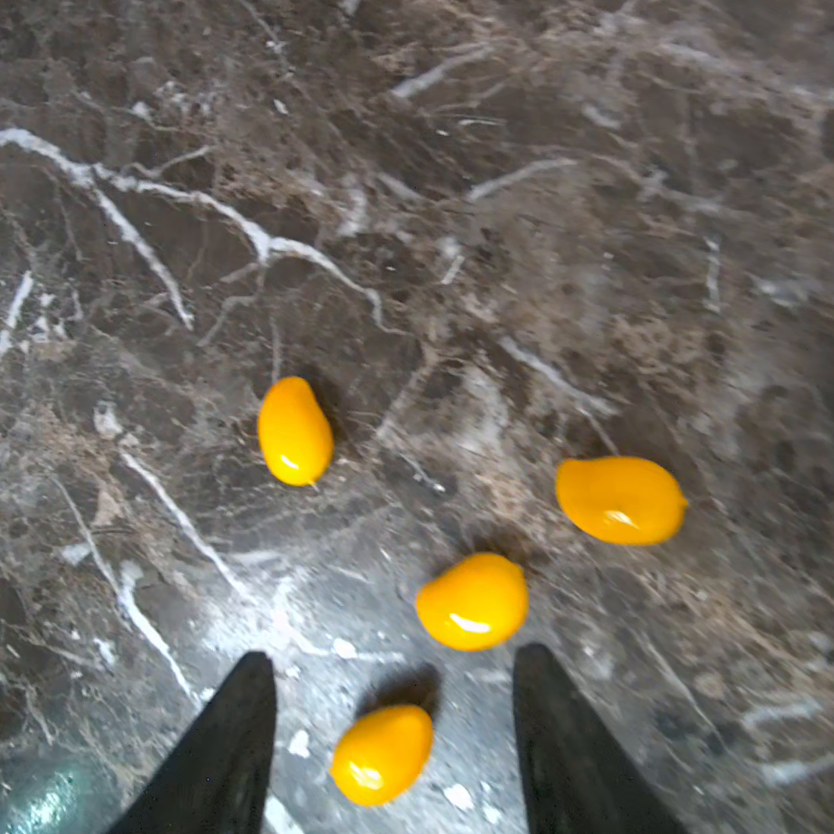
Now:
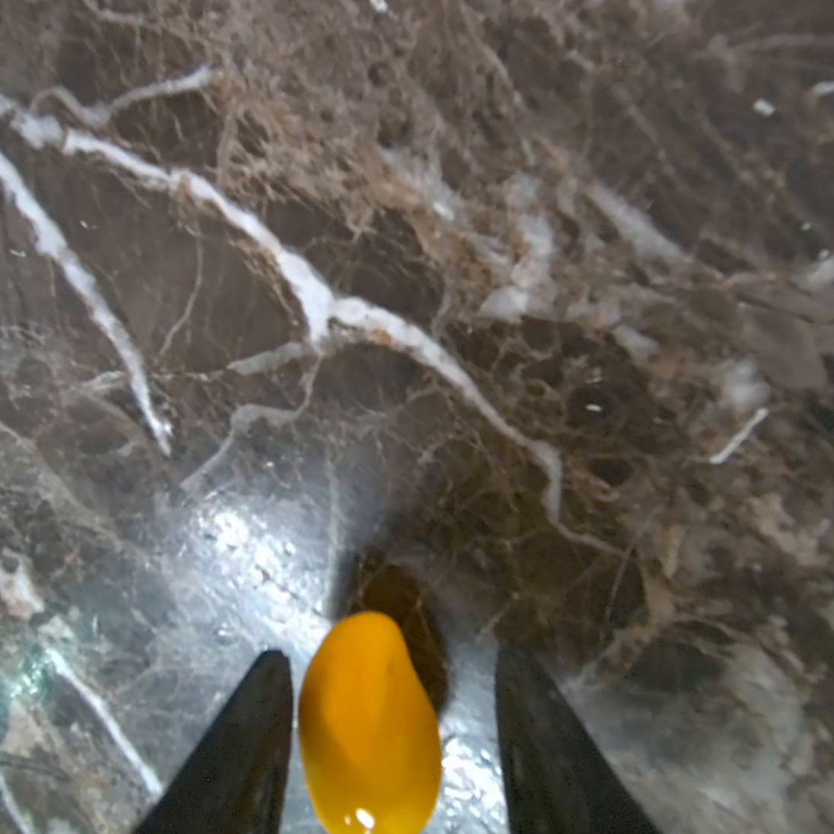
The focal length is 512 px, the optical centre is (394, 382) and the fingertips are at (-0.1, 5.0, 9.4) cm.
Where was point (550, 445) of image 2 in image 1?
[373, 289]
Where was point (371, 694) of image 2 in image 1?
[294, 409]
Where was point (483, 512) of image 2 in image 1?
[347, 327]
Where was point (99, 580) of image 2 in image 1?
[153, 406]
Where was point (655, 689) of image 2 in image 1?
[434, 397]
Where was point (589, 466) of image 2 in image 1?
[391, 295]
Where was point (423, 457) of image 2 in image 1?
[316, 306]
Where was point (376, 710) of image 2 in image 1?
[297, 416]
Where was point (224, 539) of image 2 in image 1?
[221, 368]
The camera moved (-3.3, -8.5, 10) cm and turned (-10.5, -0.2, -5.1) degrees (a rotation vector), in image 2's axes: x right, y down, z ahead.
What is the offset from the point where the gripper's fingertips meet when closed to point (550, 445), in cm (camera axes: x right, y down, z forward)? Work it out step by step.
In image 1: (373, 289)
Lens distortion: small
Without the rotation = (373, 289) rotated by (10.5, 0.2, 5.1) degrees = (387, 186)
Disparity in y = 186 - 445 = -259 px
Pixels from centre = 186 - 382 = -196 px
Depth = (focal length * move down - pixels from centre * move ahead) / disparity = (512 * (-8.5) - (-196) * 10) / (-259) = (-4352 - (-1960)) / (-259) = -2392 / (-259) = 9.2 cm
Right of the camera = (x - centre x) * depth / focal length = (550 - 394) * 9.2 / 512 = 2.8 cm
Down from the camera = (y - centre y) * depth / focal length = (445 - 382) * 9.2 / 512 = 1.1 cm
From the fingertips = (right, down, depth) - fingertips = (2.8, 1.1, 9.2) - (-0.1, 5.0, 9.4) = (2.9, -3.9, -0.2) cm
If I closed now, would that point be between the fingertips? no
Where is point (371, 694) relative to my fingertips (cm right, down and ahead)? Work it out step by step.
In image 1: (294, 409)
Lens distortion: small
Without the rotation = (294, 409) rotated by (10.5, 0.2, 5.1) degrees = (297, 306)
Disparity in y = 306 - 694 = -388 px
Pixels from centre = 306 - 382 = -76 px
Depth = (focal length * move down - pixels from centre * move ahead) / disparity = (512 * (-8.5) - (-76) * 10) / (-388) = (-4352 - (-760)) / (-388) = -3592 / (-388) = 9.3 cm
Right of the camera ≈ -0.4 cm
Down from the camera ≈ 5.3 cm
From the fingertips = (right, down, depth) - fingertips = (-0.4, 5.3, 9.3) - (-0.1, 5.0, 9.4) = (-0.3, 0.3, -0.1) cm
If I closed now, would that point be between the fingertips? yes
